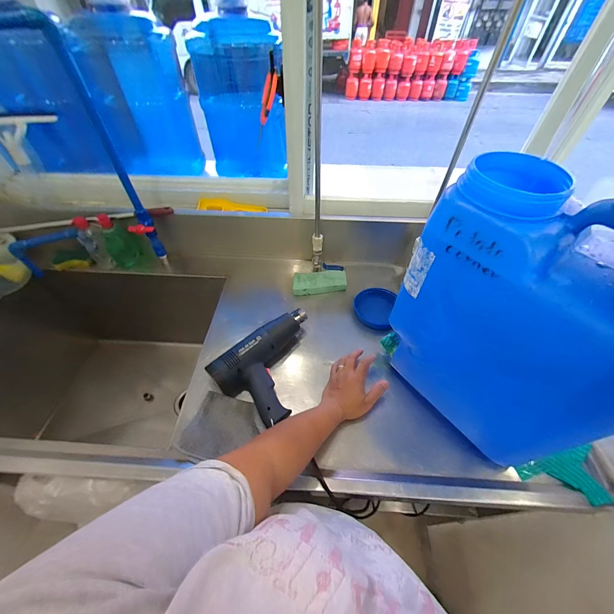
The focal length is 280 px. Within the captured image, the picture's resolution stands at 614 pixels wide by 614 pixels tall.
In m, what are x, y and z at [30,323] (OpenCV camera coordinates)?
(-0.808, 0.047, 0.811)

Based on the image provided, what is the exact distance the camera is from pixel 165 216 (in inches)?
29.30

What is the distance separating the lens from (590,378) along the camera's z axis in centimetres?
29.7

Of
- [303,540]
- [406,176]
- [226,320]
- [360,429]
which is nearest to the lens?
[303,540]

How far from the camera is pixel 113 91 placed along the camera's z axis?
849 mm

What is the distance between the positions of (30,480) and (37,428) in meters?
0.15

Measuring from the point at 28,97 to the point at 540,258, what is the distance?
4.016ft

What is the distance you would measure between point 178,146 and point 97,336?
742 mm

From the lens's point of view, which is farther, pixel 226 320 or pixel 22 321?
pixel 22 321

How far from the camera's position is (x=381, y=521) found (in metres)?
1.06

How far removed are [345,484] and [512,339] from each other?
13.78 inches

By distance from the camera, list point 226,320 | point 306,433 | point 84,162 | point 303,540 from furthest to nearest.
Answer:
point 84,162 → point 226,320 → point 306,433 → point 303,540

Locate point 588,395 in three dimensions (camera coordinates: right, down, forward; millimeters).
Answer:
(320, 100, 314)

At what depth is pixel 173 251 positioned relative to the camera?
2.741 feet

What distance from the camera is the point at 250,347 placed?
58.0 cm

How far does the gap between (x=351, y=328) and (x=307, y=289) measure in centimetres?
15.8

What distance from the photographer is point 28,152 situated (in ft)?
2.38

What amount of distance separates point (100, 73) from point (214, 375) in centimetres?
94.7

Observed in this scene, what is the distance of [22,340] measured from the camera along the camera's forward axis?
79.1 centimetres

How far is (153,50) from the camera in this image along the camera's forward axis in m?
0.74

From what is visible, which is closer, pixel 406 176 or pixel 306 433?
pixel 306 433

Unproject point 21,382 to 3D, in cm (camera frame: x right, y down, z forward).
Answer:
(-82.4, 21.8, 79.8)

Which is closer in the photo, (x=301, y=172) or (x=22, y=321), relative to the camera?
(x=301, y=172)
